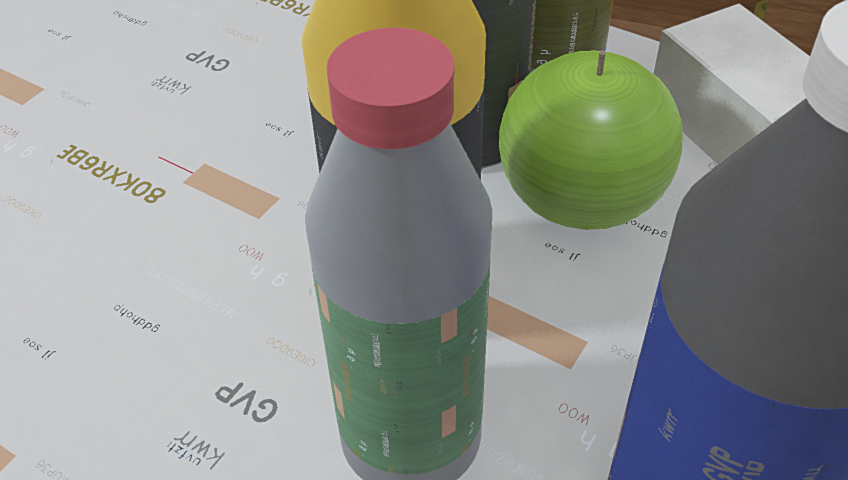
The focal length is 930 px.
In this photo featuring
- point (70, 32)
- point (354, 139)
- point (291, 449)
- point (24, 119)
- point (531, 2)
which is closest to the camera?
point (354, 139)

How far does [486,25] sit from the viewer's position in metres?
0.37

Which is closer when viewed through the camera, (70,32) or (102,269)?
(102,269)

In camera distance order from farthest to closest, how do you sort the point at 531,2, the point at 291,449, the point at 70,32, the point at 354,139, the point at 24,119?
1. the point at 70,32
2. the point at 24,119
3. the point at 531,2
4. the point at 291,449
5. the point at 354,139

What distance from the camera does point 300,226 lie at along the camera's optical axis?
1.345 ft

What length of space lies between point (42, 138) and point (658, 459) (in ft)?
1.10

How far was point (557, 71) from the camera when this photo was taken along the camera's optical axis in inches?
14.65

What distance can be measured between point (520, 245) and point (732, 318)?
0.20m

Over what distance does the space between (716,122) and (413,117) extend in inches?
9.75

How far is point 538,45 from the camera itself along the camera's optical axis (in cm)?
44.8

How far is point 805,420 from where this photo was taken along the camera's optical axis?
21.5 centimetres

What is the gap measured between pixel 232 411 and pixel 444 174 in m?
0.16

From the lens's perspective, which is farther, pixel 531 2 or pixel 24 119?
pixel 24 119

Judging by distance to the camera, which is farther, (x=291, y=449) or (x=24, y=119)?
(x=24, y=119)

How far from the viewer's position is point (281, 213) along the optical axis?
41.6cm

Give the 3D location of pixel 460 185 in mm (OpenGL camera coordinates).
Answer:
(9, 14, -237)

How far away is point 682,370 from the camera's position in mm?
230

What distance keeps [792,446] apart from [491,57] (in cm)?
21.0

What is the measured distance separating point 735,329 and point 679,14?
6.284ft

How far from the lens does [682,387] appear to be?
233 millimetres

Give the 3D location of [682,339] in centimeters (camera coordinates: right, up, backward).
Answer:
(6.2, -2.4, -22.5)

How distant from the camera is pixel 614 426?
0.34 metres

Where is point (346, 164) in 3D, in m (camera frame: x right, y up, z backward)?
(-0.019, 0.019, -0.230)
